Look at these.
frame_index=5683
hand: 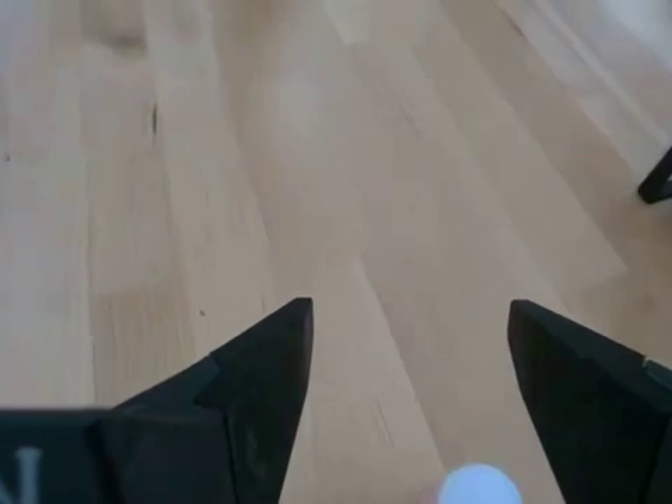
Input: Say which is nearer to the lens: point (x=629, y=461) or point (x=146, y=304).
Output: Point (x=629, y=461)
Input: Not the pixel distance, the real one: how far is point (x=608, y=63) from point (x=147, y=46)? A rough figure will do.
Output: 368 millimeters
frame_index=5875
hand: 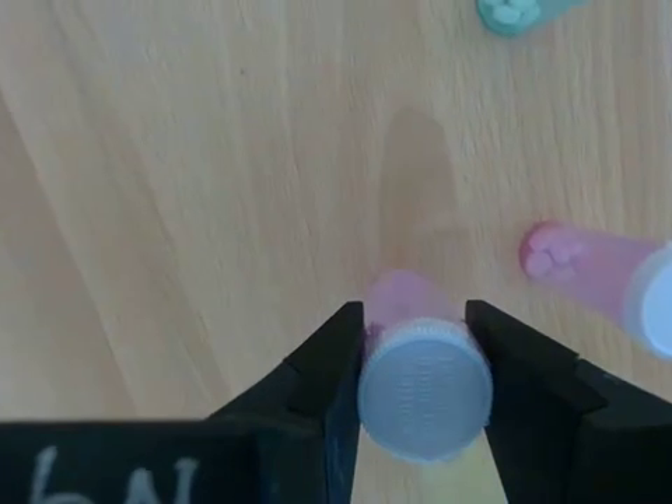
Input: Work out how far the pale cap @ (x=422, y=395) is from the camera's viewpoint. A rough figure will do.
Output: 81 millimeters
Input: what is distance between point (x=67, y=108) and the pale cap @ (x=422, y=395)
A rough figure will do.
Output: 166 millimeters
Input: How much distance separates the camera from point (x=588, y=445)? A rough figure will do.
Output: 55 millimeters
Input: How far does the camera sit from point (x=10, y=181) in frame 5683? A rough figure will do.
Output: 292 millimeters
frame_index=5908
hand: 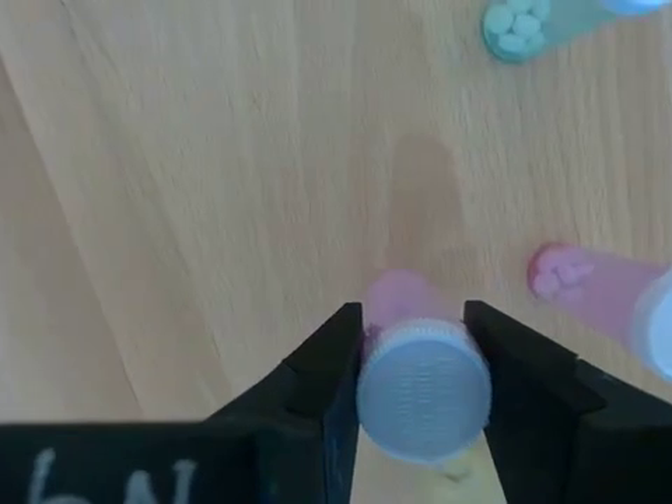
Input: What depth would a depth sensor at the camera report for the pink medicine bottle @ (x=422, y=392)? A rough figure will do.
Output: 82 millimeters
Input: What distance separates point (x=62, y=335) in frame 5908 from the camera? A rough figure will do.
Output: 193 millimeters
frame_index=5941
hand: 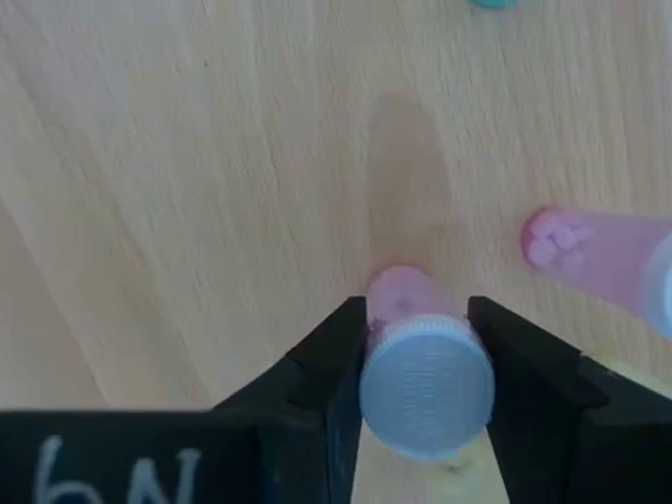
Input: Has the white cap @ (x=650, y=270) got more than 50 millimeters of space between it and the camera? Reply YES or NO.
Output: YES
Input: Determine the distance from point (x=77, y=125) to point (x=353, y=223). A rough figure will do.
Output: 77 millimeters
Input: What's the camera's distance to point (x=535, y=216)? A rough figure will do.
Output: 137 millimeters
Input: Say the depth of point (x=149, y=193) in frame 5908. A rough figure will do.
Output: 142 millimeters
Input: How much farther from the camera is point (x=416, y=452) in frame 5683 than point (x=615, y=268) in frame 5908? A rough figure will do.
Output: 85 millimeters
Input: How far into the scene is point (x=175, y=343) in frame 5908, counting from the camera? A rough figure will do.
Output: 198 millimeters
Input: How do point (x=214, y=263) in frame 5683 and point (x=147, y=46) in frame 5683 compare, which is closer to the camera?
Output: Point (x=214, y=263) in frame 5683
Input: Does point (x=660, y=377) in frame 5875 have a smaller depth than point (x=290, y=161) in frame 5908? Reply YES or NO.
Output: NO
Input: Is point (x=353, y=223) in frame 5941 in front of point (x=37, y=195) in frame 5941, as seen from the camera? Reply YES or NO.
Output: YES
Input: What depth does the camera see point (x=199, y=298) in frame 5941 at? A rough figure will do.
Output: 134 millimeters
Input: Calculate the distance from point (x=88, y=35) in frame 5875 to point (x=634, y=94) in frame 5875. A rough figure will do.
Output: 168 millimeters
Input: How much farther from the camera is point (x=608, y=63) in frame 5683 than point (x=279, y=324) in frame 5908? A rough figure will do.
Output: 200 millimeters
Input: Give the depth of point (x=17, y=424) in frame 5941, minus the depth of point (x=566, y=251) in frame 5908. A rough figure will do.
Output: -108 millimeters
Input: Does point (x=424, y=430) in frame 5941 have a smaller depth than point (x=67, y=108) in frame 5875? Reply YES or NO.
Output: YES
